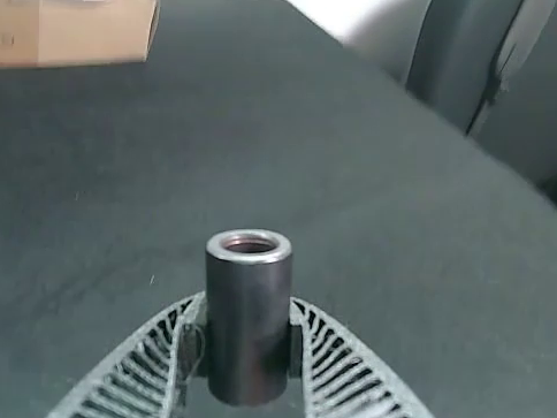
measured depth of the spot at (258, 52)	49cm
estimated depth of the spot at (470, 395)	27cm
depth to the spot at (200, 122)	37cm
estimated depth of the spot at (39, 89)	34cm
